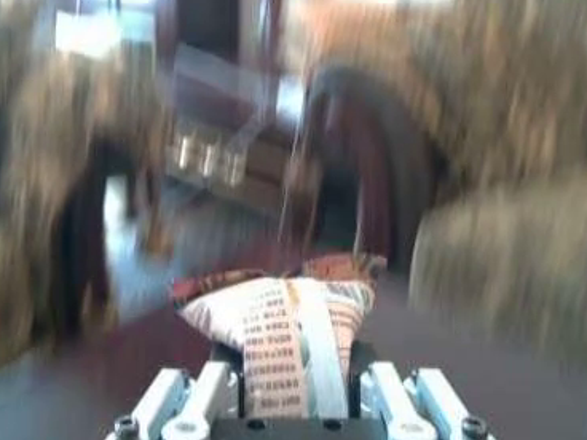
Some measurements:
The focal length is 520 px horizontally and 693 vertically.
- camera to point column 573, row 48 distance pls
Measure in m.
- 1.415 m.
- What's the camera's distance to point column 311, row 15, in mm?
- 1701 mm.
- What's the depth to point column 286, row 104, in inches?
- 57.8 in.
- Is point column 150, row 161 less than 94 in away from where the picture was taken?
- Yes.
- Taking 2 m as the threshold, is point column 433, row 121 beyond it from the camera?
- No.
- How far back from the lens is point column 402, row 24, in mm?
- 1248 mm.
